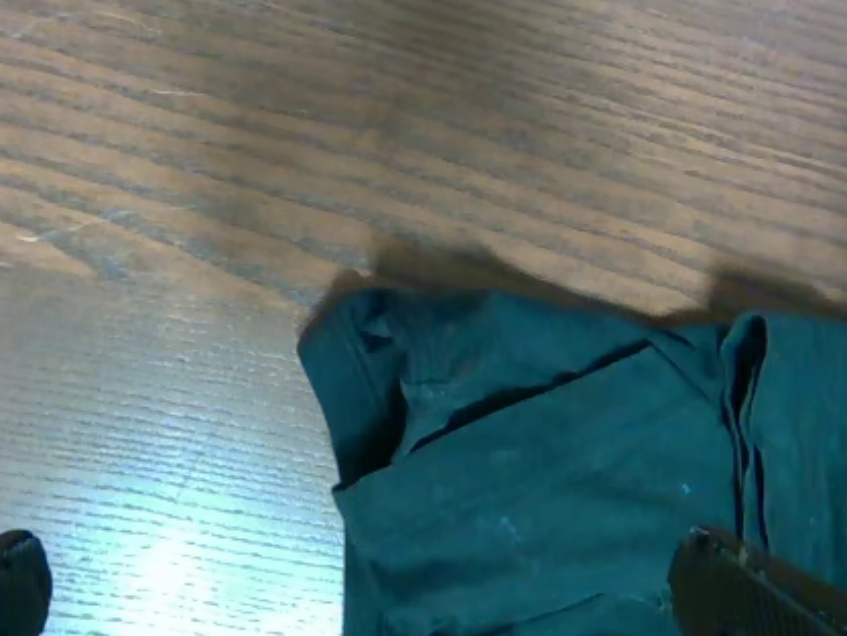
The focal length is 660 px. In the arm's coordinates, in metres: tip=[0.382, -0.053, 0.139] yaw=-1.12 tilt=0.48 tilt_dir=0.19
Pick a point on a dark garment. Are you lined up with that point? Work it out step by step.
Dark garment: pixel (553, 431)
Going straight down, the gripper lands at: (307, 423)
Gap right in the image ≈ 0.085 m
Gap up in the image ≈ 0.000 m
Image right, in the arm's axes = (cos(yaw), sin(yaw)) = (cos(-1.12), sin(-1.12)) = (0.436, -0.900)
Image up, in the arm's axes = (-sin(yaw), cos(yaw)) = (0.900, 0.436)
Move = gap right · image right + gap up · image up = 0.085 · (0.436, -0.900) + 0.000 · (0.900, 0.436) = (0.037, -0.077) m
Goal = tip + move = (0.382, -0.053) + (0.037, -0.077) = (0.419, -0.130) m
Distance to move = √(0.037² + (-0.077)²) = 0.085 m
Lined up (within 0.02 m)? 0.085 ≥ 0.02, so no
